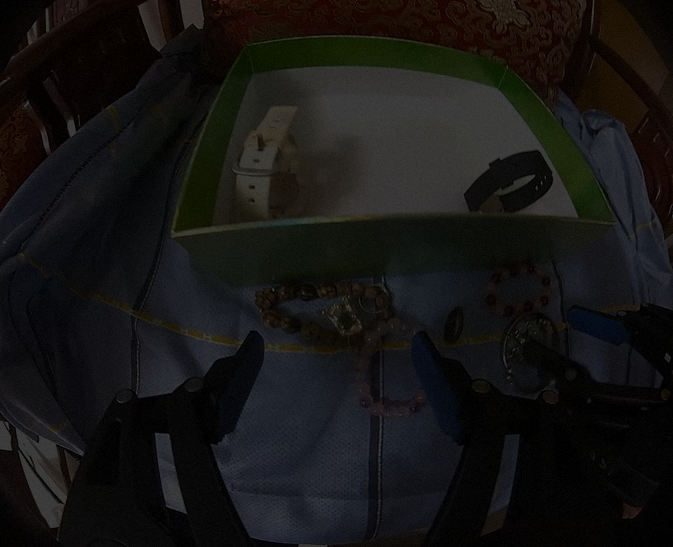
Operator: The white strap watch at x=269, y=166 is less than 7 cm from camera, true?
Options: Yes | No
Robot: No
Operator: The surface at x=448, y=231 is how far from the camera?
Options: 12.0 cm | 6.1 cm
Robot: 12.0 cm
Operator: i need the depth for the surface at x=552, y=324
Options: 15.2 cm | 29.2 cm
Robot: 15.2 cm
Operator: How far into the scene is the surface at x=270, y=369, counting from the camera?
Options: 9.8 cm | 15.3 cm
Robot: 15.3 cm
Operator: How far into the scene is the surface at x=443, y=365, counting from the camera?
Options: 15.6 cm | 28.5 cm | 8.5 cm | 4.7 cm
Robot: 8.5 cm
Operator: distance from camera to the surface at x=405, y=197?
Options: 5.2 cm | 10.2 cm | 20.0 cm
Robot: 20.0 cm
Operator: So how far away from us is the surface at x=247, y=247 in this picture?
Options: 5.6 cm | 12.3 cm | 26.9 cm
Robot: 12.3 cm
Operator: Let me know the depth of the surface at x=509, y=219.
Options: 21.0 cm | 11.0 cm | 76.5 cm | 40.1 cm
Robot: 11.0 cm
